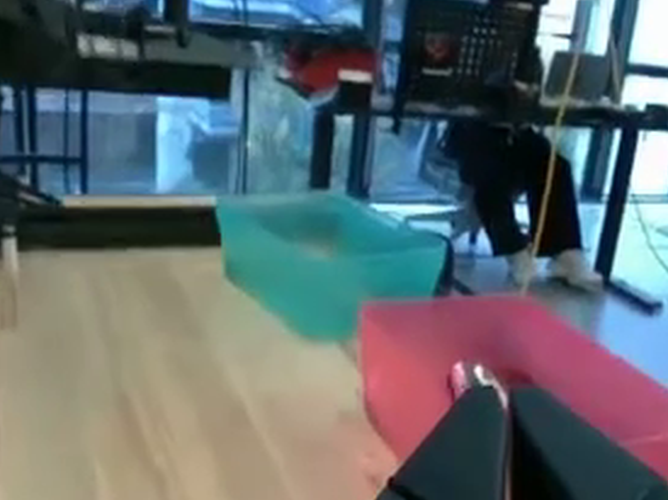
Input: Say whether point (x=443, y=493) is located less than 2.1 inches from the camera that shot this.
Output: No.
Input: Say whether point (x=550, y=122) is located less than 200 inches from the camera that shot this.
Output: Yes.
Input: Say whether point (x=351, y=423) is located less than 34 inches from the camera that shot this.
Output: Yes.
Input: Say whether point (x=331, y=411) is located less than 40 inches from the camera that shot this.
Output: Yes.
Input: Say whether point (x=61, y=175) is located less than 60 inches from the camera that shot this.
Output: No.
